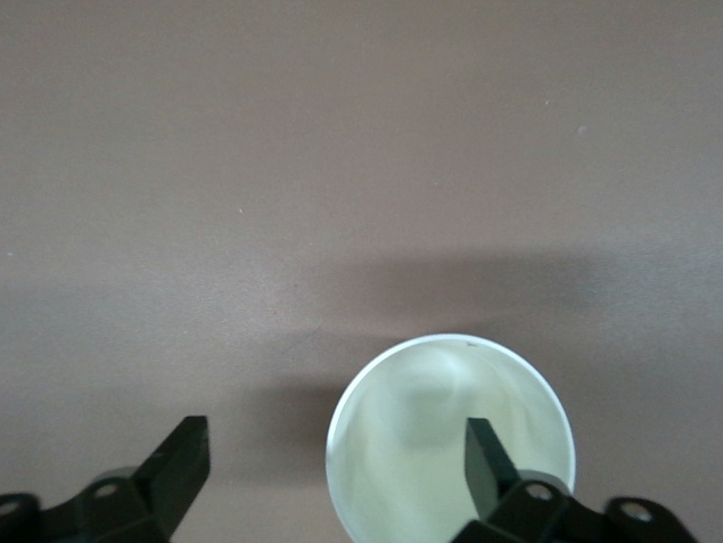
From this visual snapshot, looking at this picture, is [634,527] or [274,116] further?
[274,116]

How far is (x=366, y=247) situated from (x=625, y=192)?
5.22 inches

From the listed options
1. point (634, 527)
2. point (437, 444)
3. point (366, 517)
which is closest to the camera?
point (634, 527)

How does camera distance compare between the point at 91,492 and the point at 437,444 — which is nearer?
the point at 91,492

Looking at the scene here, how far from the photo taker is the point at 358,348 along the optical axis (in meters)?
0.219

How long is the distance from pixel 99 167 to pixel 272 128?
0.304ft

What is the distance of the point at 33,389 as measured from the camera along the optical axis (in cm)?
22.3

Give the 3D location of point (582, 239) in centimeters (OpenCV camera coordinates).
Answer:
(11.0, -1.6, 21.8)

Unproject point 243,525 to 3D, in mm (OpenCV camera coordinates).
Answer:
(-58, 125, 215)

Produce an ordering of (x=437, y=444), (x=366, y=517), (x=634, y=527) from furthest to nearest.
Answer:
(x=437, y=444) > (x=366, y=517) > (x=634, y=527)

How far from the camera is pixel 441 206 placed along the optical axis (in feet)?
0.726

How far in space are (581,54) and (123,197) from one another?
246 mm

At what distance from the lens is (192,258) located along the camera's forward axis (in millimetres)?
225

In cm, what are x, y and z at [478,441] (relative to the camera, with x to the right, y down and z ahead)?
(3.5, 5.1, 13.2)

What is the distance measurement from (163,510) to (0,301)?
0.179m

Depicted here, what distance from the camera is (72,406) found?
0.222 m

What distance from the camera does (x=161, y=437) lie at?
0.220 m

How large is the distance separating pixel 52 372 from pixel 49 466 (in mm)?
47

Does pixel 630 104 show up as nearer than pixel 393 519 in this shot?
No

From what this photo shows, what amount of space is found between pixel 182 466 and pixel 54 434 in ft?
0.460

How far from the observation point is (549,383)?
8.43 inches

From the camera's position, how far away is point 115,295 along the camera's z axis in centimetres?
22.5

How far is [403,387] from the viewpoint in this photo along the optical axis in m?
0.215
